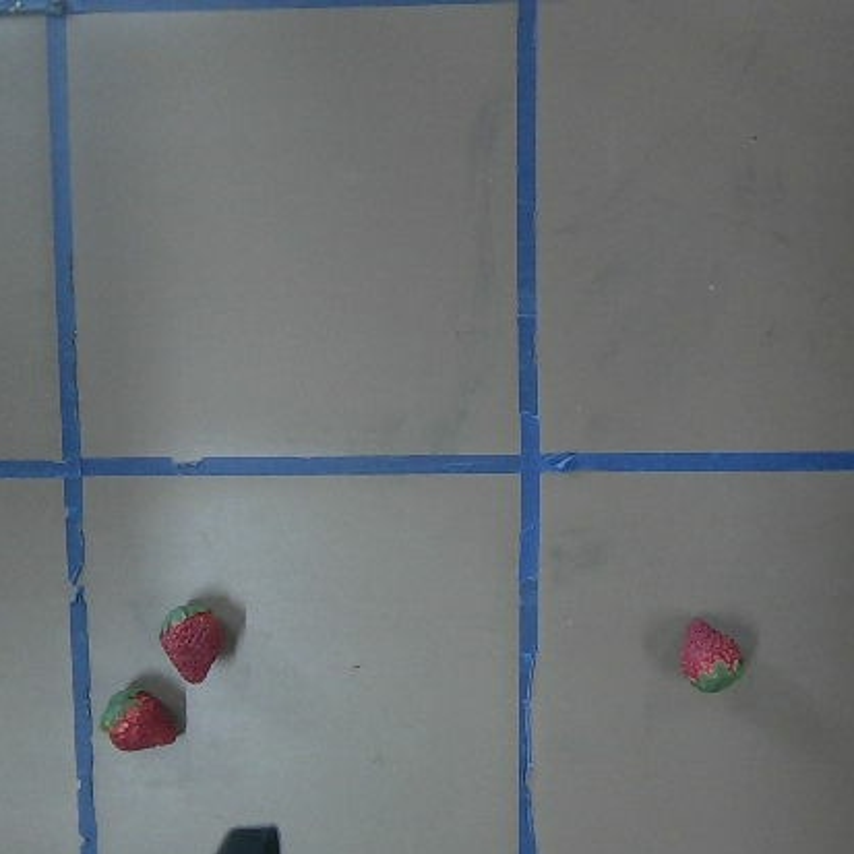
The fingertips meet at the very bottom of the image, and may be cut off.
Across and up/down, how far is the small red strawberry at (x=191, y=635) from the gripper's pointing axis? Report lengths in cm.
left 17.0 / down 4.5

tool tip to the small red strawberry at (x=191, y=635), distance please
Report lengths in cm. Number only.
36.7

